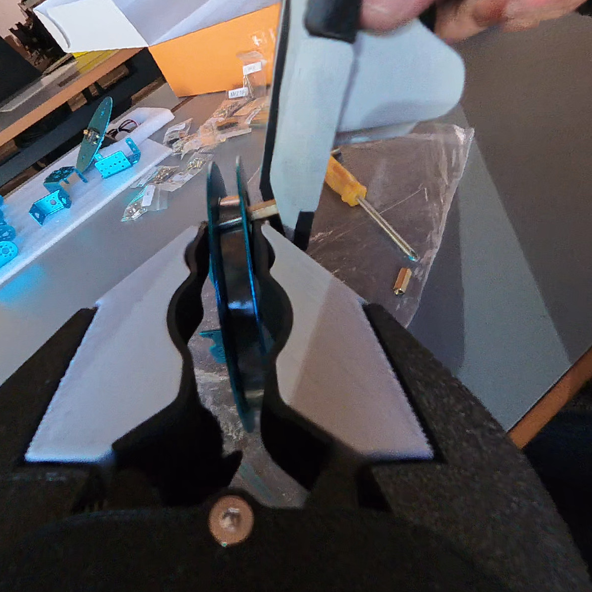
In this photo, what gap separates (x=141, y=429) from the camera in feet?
0.215

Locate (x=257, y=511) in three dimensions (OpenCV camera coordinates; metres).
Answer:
(-0.006, 0.028, 0.056)

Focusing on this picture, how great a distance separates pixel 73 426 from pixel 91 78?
137.4 cm

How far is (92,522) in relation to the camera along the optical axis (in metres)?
0.050

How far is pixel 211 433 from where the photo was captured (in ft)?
0.701

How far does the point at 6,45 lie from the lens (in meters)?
1.800

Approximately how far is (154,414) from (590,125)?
309mm

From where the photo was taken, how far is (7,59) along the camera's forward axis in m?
1.775

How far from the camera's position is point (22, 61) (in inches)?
72.74

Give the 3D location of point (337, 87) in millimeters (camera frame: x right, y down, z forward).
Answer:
(11, -61, 115)

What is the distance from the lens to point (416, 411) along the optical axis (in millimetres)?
76

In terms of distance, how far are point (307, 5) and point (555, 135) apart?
0.756ft

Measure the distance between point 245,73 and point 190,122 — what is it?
95mm

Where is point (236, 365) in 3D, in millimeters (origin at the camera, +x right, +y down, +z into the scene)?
(-21, 23, 135)

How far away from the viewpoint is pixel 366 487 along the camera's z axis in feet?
0.221

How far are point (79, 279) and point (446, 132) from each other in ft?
1.117

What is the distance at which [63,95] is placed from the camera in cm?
107.2
